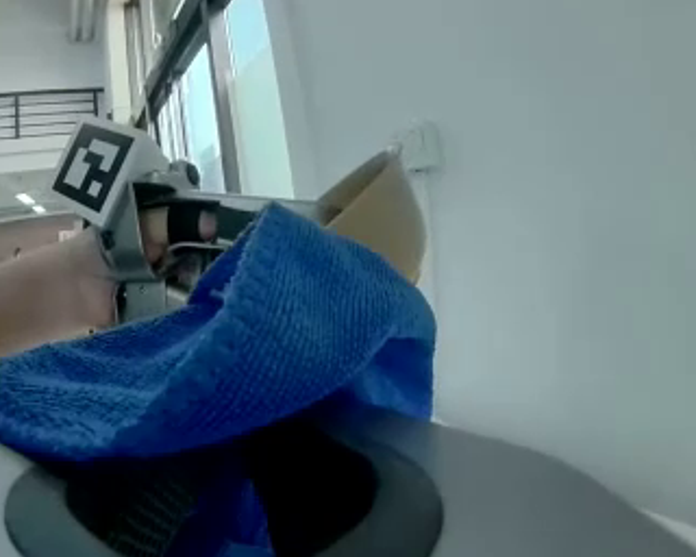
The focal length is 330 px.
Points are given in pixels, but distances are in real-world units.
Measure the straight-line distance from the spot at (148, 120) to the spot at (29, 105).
243.3 cm
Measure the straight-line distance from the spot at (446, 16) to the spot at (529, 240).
38.8 cm
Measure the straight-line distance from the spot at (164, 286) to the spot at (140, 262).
2.3 cm
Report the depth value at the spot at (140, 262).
15.8 cm
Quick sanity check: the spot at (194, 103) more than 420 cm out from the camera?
No
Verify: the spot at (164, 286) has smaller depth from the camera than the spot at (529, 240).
Yes
